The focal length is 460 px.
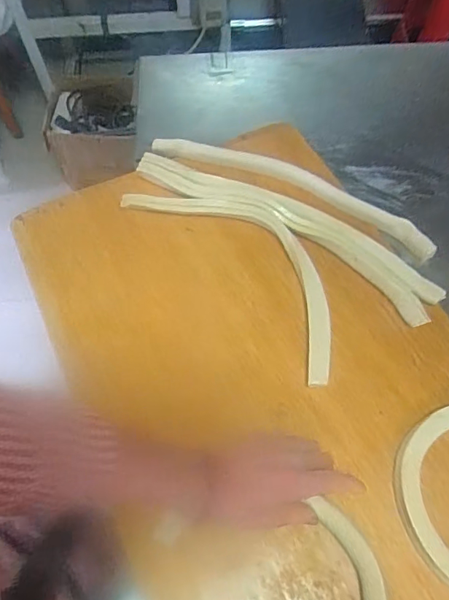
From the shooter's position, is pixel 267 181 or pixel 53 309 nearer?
pixel 53 309

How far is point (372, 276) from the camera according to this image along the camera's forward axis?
1.794 feet

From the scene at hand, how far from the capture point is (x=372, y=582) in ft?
1.310

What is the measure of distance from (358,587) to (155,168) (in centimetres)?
52.4

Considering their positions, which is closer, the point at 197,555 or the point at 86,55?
the point at 197,555

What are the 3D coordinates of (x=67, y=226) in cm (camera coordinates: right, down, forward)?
(-20.3, -9.5, 58.8)

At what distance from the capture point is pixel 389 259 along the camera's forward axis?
55.2 cm

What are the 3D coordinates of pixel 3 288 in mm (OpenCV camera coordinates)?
(-950, -49, 1955)

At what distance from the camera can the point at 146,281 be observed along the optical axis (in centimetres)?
56.0

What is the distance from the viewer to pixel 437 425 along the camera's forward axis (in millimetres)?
462

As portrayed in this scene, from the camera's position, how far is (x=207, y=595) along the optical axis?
0.407 meters

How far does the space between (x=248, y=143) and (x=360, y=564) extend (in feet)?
1.741

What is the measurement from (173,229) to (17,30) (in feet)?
4.264

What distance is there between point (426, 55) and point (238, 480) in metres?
0.689

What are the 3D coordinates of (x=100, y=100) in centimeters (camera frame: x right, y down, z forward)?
(-40.3, -64.6, 147.6)

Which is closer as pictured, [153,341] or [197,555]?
[197,555]

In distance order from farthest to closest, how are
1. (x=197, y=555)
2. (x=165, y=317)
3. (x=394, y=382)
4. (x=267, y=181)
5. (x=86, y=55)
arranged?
1. (x=86, y=55)
2. (x=267, y=181)
3. (x=165, y=317)
4. (x=394, y=382)
5. (x=197, y=555)

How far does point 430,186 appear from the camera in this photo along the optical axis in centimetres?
61.7

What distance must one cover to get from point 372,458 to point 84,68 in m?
1.688

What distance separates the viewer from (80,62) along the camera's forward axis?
166.4 centimetres

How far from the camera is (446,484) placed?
447 mm

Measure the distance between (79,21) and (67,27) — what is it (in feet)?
0.238

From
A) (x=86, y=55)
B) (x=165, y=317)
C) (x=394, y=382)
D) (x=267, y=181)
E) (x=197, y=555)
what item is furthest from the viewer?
(x=86, y=55)
